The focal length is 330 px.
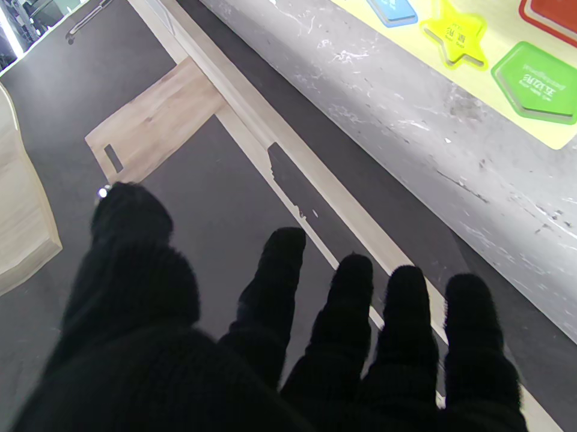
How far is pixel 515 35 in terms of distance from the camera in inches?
6.16

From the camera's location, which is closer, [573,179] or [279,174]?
[573,179]

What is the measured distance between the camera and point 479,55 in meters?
0.18

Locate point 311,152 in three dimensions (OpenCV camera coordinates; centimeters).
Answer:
(4.0, -11.4, 58.1)

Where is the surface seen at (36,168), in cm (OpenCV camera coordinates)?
(-55.1, -10.5, 70.6)

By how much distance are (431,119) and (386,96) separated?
0.06 m

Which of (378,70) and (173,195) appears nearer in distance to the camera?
(378,70)

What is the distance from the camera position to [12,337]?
0.59 meters

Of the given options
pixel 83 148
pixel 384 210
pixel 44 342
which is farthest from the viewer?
pixel 83 148

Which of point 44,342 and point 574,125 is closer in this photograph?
point 574,125

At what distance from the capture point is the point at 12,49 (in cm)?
268.3

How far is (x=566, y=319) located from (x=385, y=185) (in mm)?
276

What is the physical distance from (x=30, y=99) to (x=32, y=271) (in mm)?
442

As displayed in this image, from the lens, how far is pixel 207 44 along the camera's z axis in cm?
71.5

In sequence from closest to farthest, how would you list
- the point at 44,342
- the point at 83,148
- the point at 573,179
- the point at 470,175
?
1. the point at 573,179
2. the point at 470,175
3. the point at 44,342
4. the point at 83,148

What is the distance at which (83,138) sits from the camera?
2.316 ft

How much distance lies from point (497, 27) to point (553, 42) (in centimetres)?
2.8

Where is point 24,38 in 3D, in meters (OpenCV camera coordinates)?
(-2.185, -1.469, 2.635)

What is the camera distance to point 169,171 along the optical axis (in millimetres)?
664

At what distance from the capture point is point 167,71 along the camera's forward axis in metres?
0.74

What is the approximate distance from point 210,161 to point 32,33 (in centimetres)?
314.9

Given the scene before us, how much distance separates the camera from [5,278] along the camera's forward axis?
0.61 meters

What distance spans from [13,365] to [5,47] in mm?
3296
